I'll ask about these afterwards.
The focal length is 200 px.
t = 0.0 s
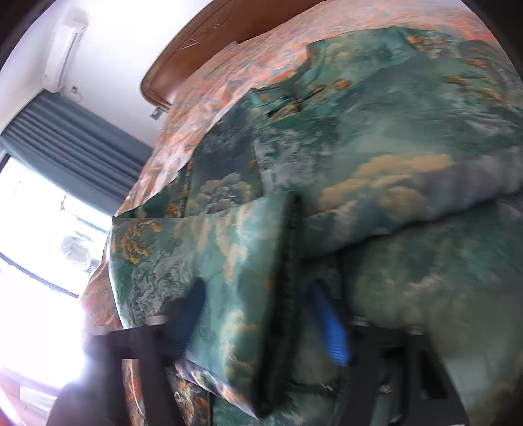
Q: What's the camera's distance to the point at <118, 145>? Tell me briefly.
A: 1.65 m from the camera.
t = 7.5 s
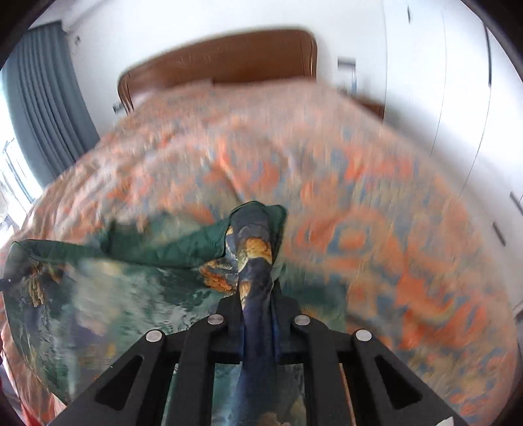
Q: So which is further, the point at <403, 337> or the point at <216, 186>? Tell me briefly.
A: The point at <216, 186>.
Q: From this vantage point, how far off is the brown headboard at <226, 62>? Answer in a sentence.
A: I'd estimate 1.20 m.
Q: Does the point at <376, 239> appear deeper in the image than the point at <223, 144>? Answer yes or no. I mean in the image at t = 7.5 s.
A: no
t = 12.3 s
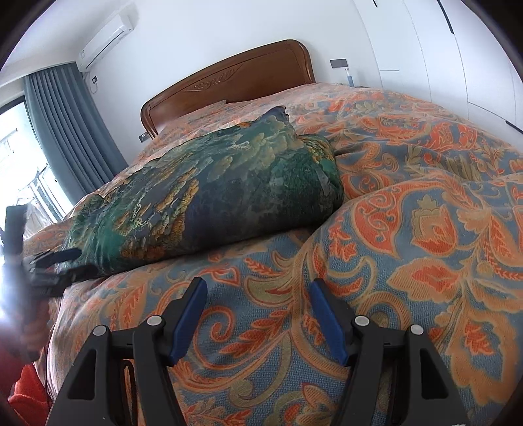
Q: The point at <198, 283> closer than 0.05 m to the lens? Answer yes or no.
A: no
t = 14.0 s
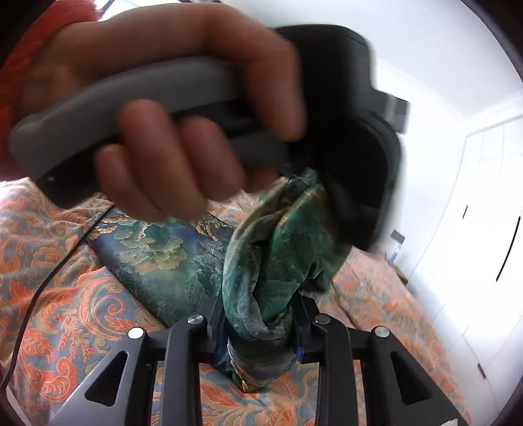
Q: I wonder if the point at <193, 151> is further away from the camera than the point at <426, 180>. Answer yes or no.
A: no
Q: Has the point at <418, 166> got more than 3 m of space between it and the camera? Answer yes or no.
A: no
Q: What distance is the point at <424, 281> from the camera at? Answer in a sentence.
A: The point at <424, 281> sits about 1.62 m away.
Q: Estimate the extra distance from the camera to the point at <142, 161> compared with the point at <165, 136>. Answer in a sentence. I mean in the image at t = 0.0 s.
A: The gap is 0.81 m.
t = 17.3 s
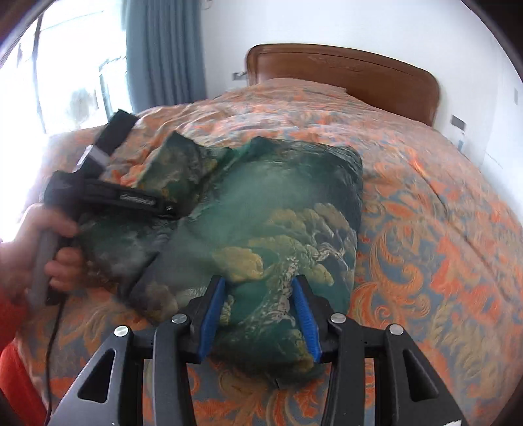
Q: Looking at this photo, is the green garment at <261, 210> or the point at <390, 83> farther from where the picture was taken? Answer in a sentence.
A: It would be the point at <390, 83>.
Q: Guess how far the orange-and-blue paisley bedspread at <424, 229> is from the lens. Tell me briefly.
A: Depth: 0.21 m.
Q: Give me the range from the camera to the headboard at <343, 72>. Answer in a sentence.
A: The headboard at <343, 72> sits about 1.18 m away.
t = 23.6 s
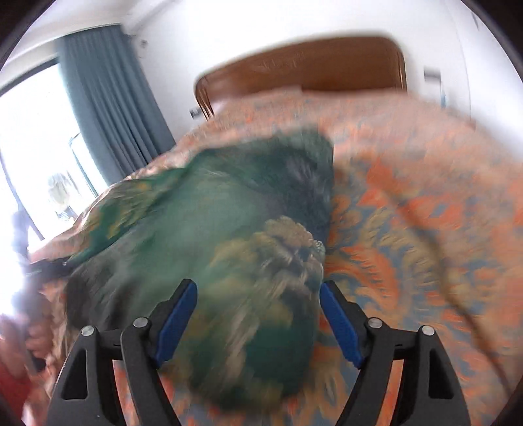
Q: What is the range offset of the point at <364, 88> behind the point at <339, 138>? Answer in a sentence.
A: The point at <364, 88> is 0.59 m farther back.
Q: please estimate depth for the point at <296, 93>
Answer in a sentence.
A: The point at <296, 93> sits about 1.13 m away.
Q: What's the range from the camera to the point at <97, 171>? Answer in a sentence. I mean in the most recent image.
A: The point at <97, 171> sits about 1.38 m away.
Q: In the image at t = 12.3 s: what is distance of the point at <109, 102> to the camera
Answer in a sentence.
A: The point at <109, 102> sits about 1.58 m away.
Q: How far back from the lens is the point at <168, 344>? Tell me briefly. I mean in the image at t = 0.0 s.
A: Around 0.06 m.
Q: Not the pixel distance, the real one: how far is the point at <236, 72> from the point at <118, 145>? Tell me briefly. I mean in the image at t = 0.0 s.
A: Best guess: 1.72 m.
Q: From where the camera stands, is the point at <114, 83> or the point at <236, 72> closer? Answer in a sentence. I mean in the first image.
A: Pretty sure it's the point at <236, 72>.
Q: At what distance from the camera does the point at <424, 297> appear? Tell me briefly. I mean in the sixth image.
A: Roughly 0.12 m from the viewpoint.
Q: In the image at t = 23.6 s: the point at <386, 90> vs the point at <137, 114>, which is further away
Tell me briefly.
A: The point at <137, 114>.
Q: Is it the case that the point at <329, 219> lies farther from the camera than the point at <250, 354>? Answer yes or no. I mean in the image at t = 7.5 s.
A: yes
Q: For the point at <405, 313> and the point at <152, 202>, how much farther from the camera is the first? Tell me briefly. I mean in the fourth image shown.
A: Around 0.42 m deeper.
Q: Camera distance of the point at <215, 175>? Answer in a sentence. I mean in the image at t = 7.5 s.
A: Its depth is about 0.41 m.
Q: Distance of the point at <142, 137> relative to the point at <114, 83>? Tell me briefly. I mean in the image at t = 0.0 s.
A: Looks like 0.74 m.
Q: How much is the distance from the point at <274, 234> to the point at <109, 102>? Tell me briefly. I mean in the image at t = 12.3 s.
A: Just about 2.69 m.
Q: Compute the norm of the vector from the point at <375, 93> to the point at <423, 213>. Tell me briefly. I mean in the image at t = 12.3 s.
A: roughly 0.49 m
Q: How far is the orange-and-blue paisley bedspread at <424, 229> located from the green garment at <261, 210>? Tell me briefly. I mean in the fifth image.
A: About 0.24 m, straight-line.
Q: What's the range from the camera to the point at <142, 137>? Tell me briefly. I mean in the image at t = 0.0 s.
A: 1.83 m or so.
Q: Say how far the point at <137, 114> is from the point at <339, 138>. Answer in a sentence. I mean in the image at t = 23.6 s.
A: That's roughly 1.97 m.
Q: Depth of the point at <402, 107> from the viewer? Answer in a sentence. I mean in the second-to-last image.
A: I'd estimate 1.14 m.
